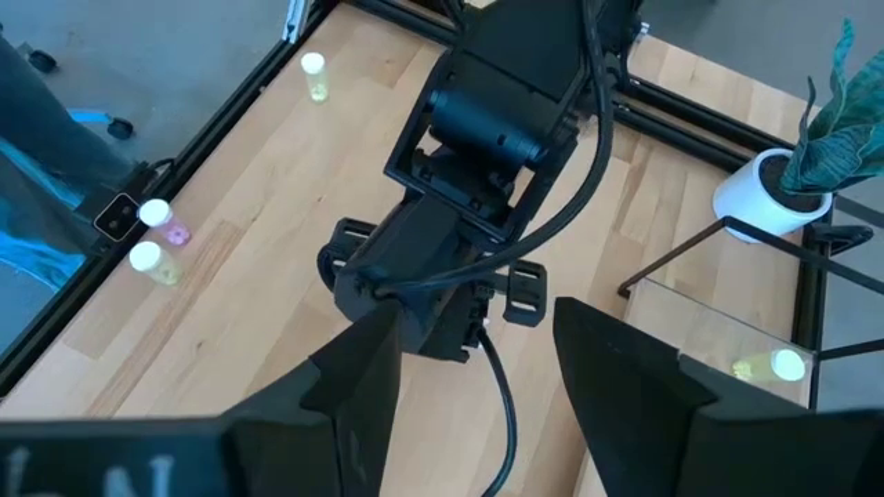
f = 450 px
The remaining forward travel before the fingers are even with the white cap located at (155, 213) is 32 cm.
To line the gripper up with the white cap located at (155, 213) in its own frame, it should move 29 cm to the left and 7 cm down.
